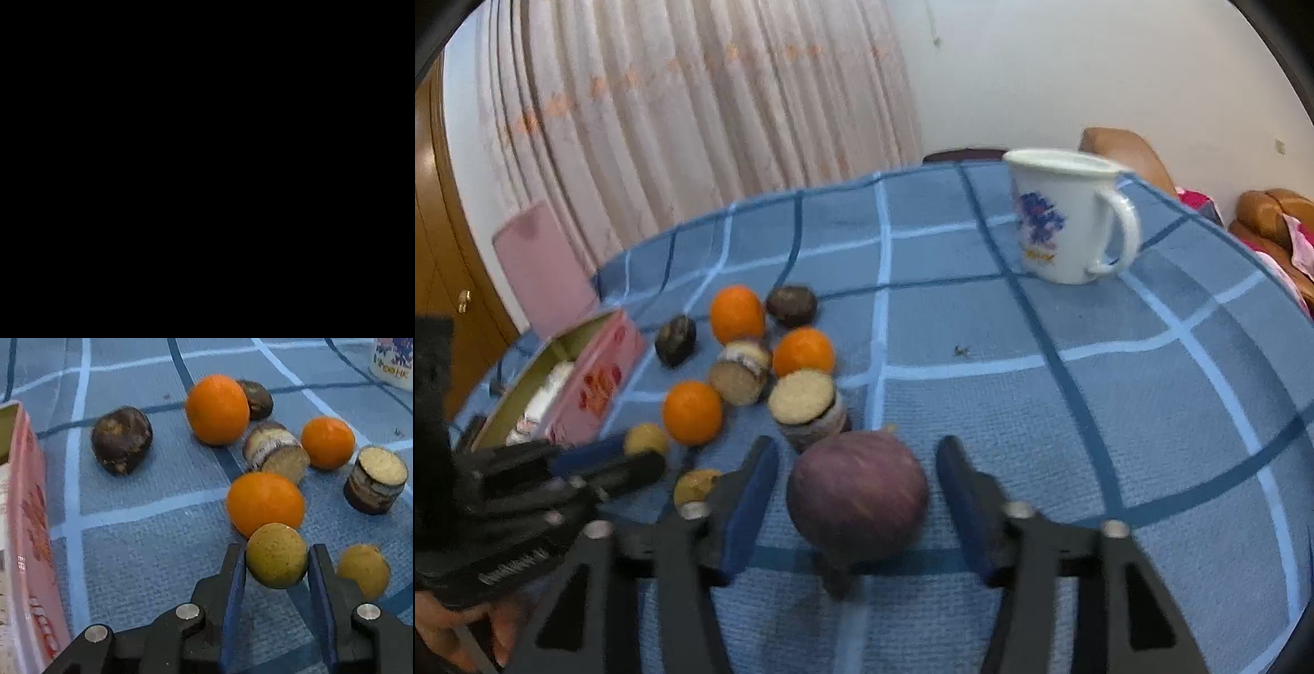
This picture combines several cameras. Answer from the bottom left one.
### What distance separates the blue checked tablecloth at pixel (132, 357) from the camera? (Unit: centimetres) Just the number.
31.0

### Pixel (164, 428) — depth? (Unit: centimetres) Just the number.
22.5

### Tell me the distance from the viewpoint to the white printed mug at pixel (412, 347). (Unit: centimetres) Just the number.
24.1

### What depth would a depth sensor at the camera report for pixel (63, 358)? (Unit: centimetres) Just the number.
30.4

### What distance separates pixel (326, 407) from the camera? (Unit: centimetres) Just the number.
24.4

